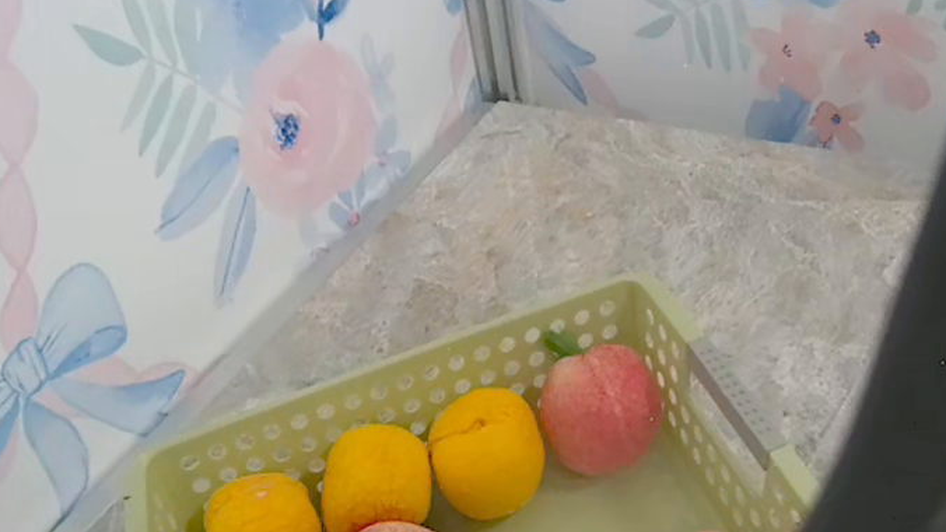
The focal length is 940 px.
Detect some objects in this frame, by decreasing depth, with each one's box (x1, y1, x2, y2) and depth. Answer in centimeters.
1. pink peach: [539, 343, 663, 476]; 49.4 cm
2. yellow orange fruit: [427, 388, 546, 521]; 49.0 cm

